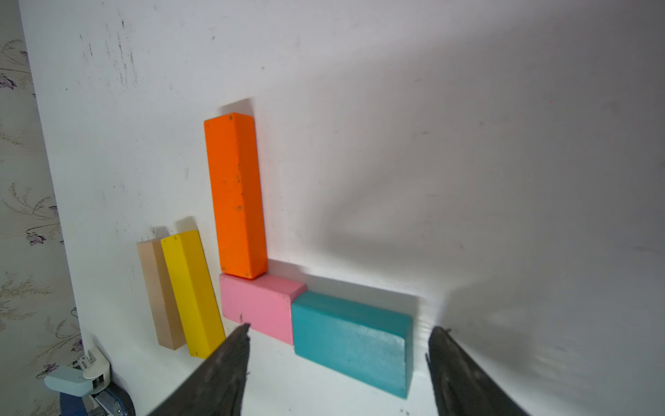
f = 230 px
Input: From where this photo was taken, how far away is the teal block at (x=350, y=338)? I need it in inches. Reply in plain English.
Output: The teal block at (x=350, y=338) sits 4.1 inches from the camera.
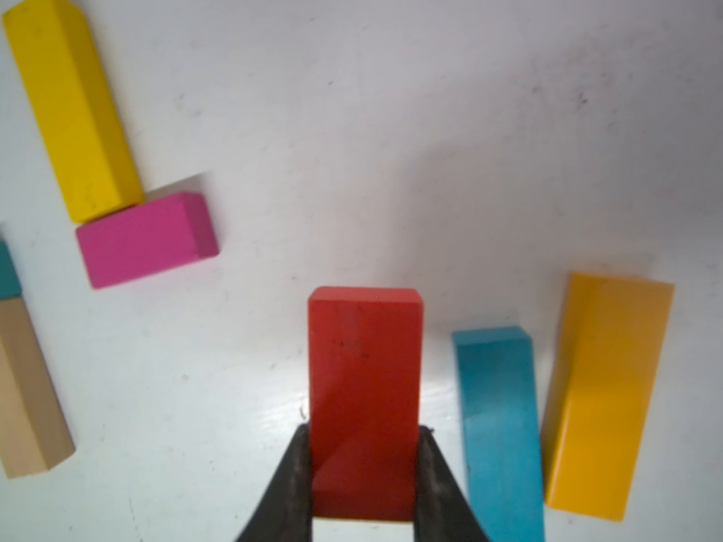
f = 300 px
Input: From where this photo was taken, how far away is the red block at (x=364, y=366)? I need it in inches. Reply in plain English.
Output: The red block at (x=364, y=366) sits 3.1 inches from the camera.
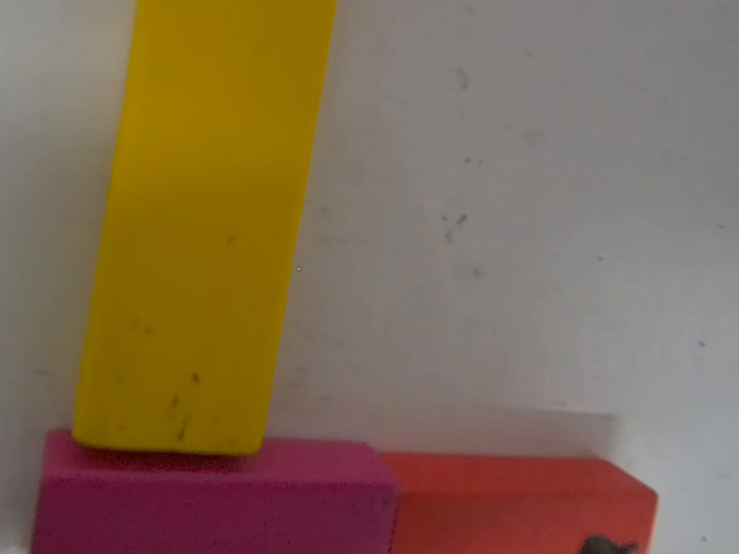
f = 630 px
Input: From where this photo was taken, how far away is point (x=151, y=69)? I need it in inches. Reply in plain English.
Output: Point (x=151, y=69) sits 3.4 inches from the camera.
